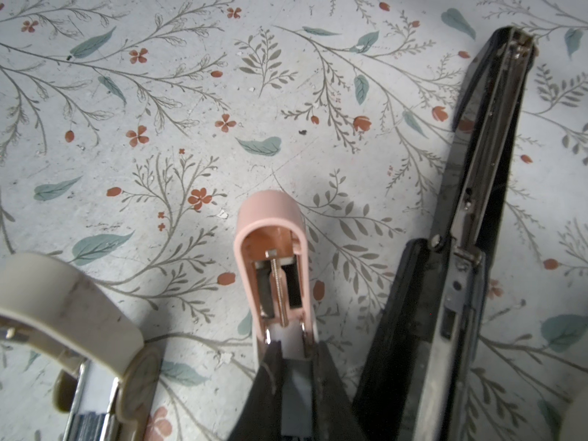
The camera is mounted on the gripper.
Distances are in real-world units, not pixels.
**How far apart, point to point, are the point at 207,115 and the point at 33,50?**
Approximately 0.138 m.

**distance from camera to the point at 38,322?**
I'd estimate 0.064 m.

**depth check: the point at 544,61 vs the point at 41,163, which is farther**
The point at 544,61 sits farther back.

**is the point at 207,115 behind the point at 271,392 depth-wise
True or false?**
True.

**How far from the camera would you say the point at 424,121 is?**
The camera is 0.161 m from the point at 424,121.

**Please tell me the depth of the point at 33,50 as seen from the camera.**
The camera is 0.175 m from the point at 33,50.

